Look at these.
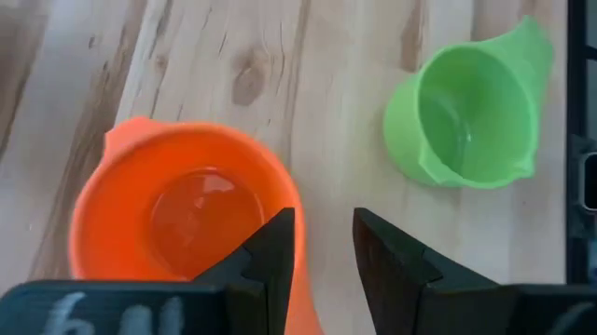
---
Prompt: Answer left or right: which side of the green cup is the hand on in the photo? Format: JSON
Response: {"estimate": "left"}

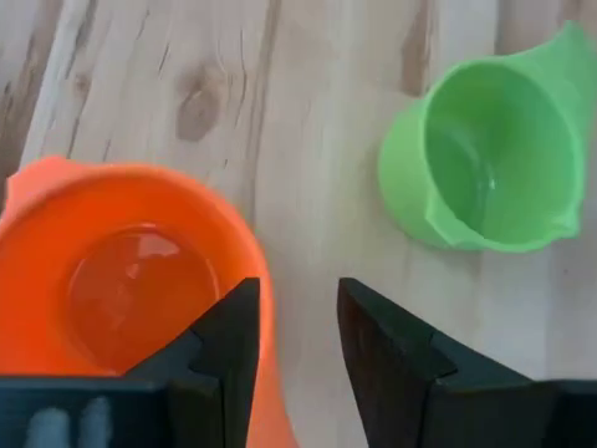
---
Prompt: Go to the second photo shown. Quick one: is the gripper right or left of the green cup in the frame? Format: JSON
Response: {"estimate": "left"}

